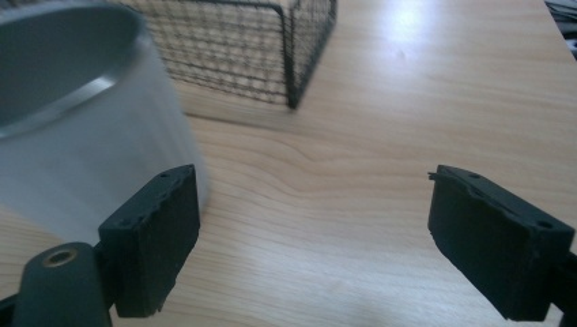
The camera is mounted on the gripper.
Based on this photo, what's the distance between the mug at (82, 128) and the spot at pixel (494, 281), in m?
0.121

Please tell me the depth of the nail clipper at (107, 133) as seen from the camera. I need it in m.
nail clipper not found

Depth-wise, which is further back, the spot at pixel (508, 40) or the spot at pixel (49, 196)?
spot at pixel (508, 40)

